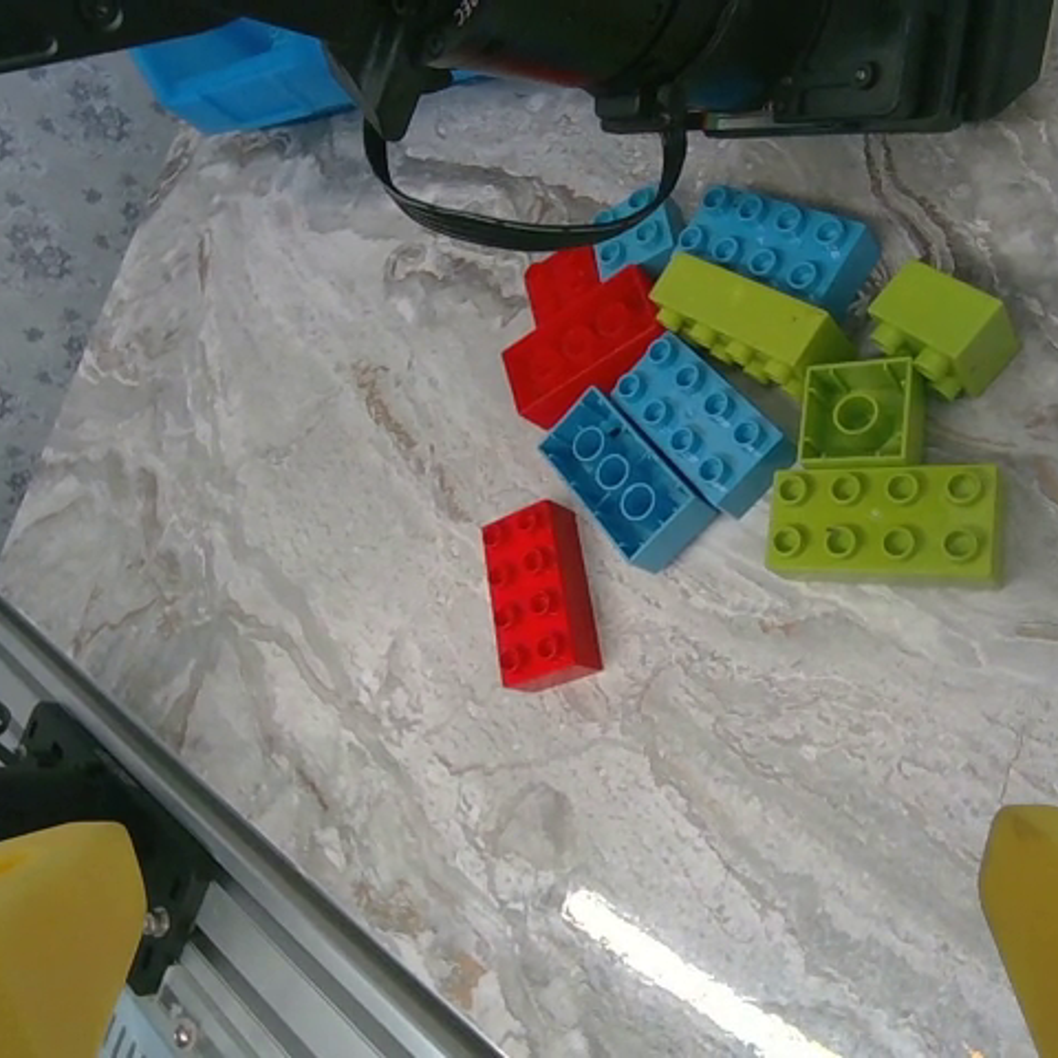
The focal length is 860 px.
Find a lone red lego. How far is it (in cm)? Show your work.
Position in the image: (543, 591)
Edges: (525, 507), (554, 686)
Apparent span = sqrt((554 - 525)^2 + (686 - 507)^2) = 181 px
True span ≈ 6.6 cm
Depth = focal length * true span / apparent span = 860 * 6.6 / 181 = 31.4 cm
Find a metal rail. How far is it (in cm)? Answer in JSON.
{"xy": [270, 911], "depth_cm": 37.4}
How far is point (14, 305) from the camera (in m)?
0.639
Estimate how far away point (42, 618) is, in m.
0.556
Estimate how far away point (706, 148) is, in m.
0.342
